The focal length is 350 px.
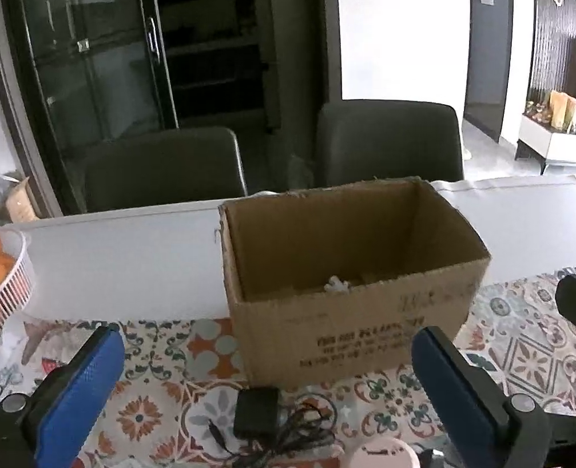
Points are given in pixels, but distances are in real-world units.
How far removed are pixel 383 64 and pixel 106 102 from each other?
49.01 inches

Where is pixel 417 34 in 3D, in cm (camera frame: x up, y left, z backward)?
(82.3, -54.9, -122.1)

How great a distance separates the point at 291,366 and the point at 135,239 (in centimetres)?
39.9

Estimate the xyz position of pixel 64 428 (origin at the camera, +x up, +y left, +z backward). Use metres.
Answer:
(-0.049, 0.055, -0.065)

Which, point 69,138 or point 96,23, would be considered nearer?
point 96,23

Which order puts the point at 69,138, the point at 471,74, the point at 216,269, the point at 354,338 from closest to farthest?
the point at 354,338 → the point at 216,269 → the point at 69,138 → the point at 471,74

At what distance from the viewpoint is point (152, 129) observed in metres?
1.506

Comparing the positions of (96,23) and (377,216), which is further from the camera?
(96,23)

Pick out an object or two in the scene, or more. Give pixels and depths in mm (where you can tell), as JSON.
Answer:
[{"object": "tangled cable", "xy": [257, 413]}, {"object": "open cardboard box", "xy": [352, 293], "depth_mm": 261}]

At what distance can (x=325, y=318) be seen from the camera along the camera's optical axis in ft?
0.903

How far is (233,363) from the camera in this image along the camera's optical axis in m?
0.381

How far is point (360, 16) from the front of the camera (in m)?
1.169

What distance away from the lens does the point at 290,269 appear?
432mm

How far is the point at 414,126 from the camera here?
0.798 m

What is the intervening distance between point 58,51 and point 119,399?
1591 millimetres

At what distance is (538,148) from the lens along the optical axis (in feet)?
6.865

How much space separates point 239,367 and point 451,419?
1.079 feet

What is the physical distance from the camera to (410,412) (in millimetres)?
315
